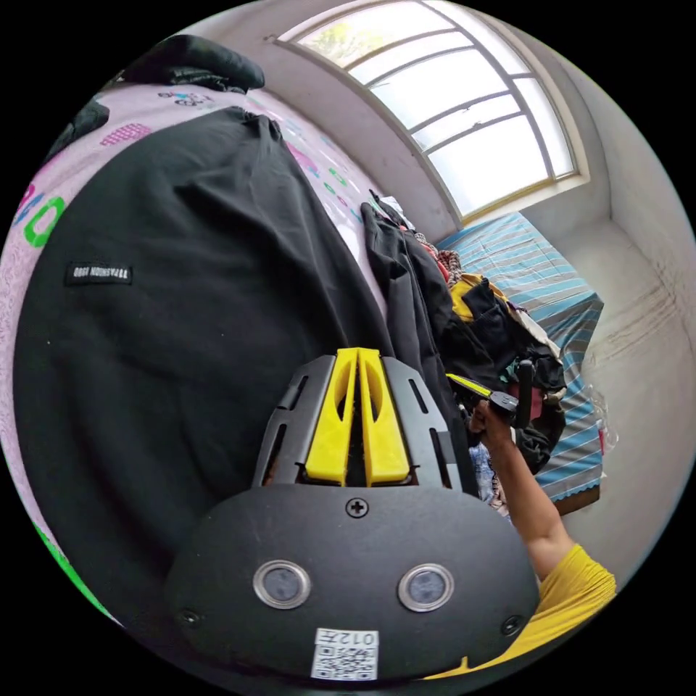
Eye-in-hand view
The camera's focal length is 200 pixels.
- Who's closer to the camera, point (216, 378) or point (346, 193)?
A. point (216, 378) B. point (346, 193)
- A. point (216, 378)
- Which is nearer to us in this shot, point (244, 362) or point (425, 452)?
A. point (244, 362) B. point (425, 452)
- B. point (425, 452)
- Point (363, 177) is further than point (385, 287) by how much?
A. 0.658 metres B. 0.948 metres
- A. 0.658 metres
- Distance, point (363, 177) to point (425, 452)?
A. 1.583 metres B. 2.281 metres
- A. 1.583 metres
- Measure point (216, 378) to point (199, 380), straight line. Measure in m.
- 0.012 metres
